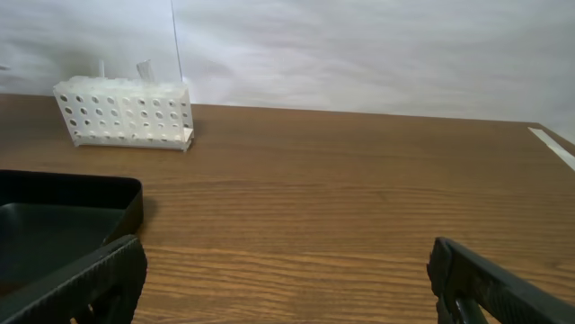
1. Width of the rack please.
10.2 cm
2. Who's closer to the camera, the rack or the tray?
The tray
3. longest dimension the rack
18.9 cm
